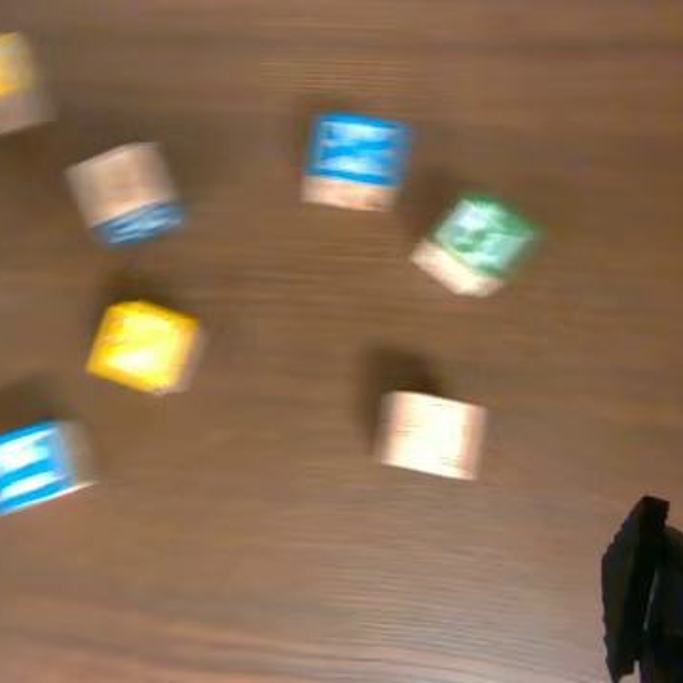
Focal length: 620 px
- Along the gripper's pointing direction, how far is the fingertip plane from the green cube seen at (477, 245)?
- 19 centimetres.
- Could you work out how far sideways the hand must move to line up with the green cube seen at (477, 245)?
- Right: 9 centimetres.
